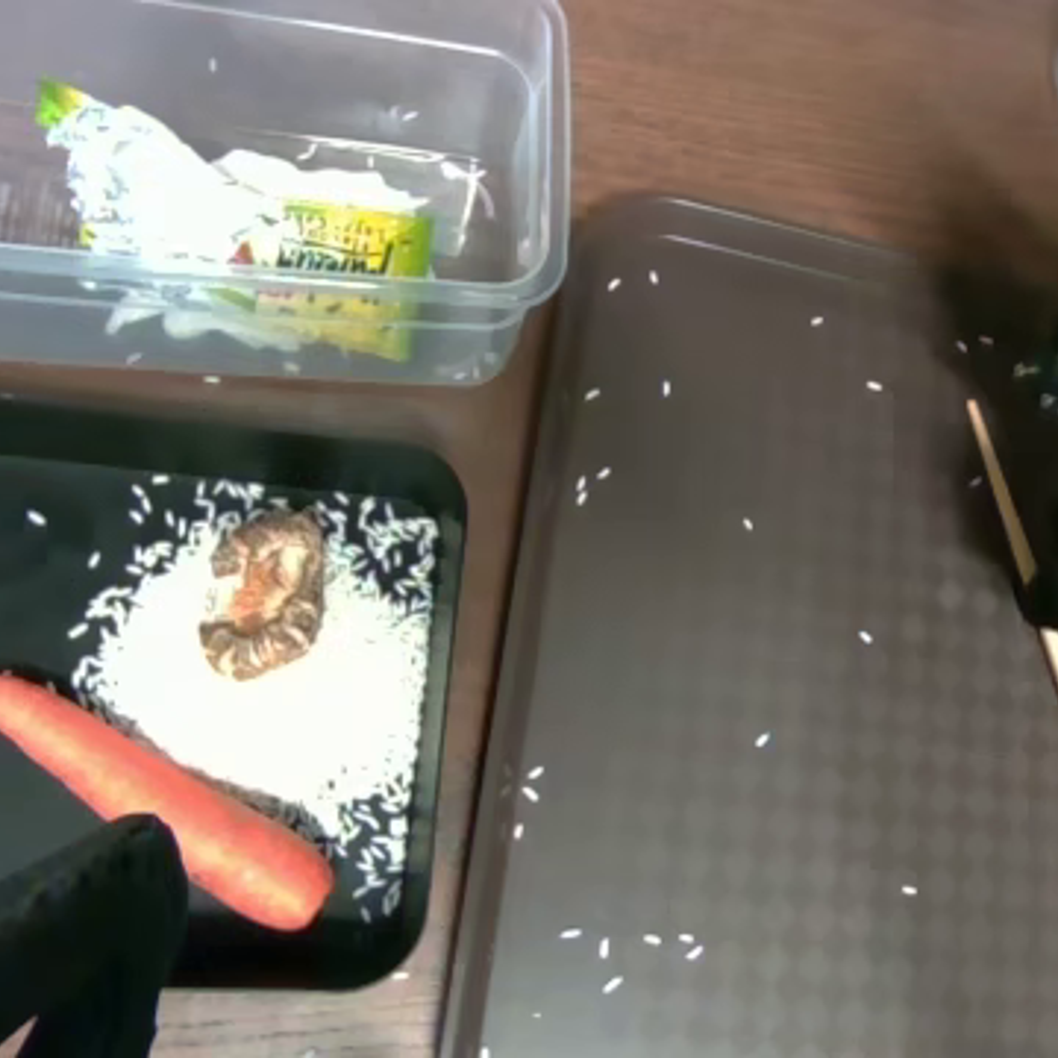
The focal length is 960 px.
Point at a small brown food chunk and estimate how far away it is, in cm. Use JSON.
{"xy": [260, 630], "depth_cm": 33.4}
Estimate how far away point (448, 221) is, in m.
0.419
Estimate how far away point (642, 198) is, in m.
0.444
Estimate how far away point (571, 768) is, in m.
0.371
